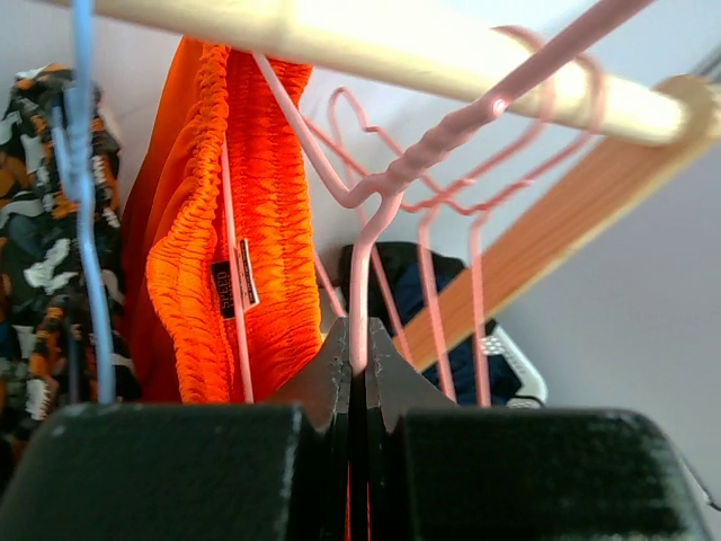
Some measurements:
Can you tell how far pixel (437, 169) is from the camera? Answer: ~62.1cm
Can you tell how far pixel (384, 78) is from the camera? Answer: ~14.8cm
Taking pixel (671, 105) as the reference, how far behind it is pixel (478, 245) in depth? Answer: ~62.4cm
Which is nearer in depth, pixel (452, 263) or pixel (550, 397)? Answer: Pixel (452, 263)
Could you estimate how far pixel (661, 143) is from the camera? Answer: ~25.6cm
